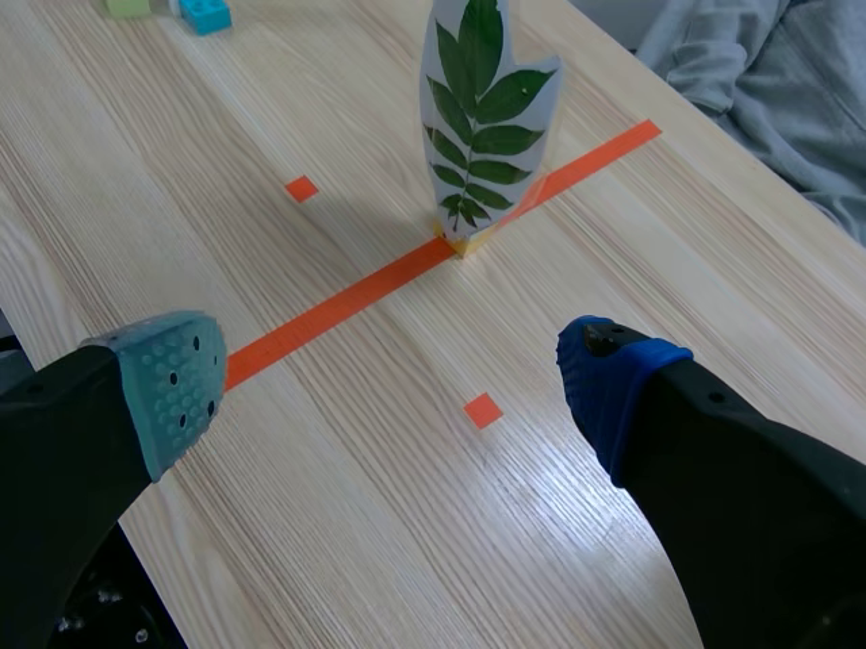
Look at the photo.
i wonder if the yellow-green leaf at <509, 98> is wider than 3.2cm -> no
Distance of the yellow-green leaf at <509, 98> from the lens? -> The depth is 26.9cm.
